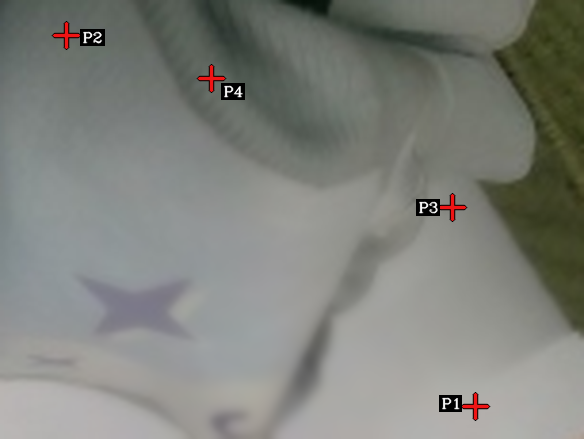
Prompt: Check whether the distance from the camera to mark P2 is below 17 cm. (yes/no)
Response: Yes.

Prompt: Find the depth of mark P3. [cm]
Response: 45.6

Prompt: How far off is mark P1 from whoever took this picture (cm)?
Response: 47.4

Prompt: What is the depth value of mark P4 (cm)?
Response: 6.7

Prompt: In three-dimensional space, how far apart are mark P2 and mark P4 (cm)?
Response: 1.4

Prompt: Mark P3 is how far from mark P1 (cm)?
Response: 11.3

